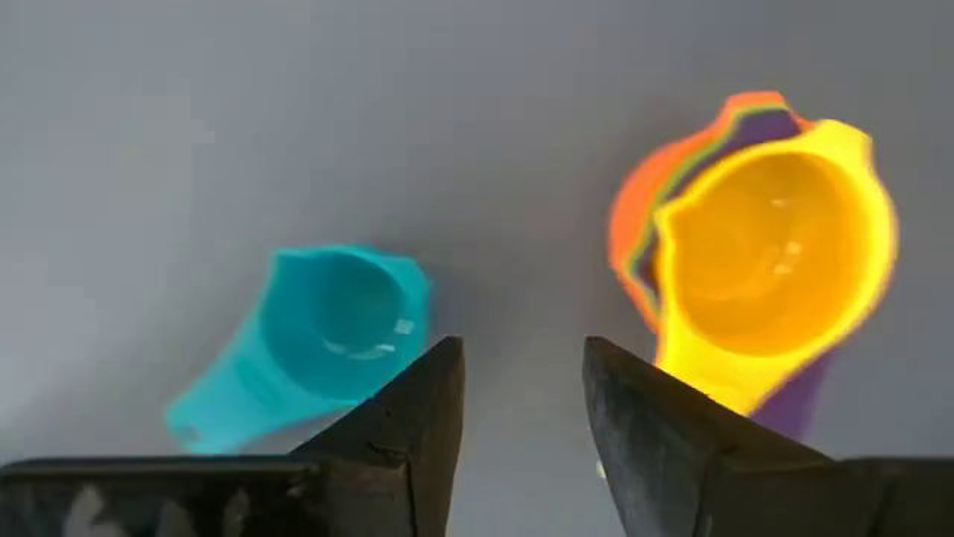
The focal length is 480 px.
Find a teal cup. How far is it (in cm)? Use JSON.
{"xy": [330, 337], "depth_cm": 20.5}
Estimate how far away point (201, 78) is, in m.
0.195
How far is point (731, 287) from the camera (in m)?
0.169
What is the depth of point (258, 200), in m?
0.204
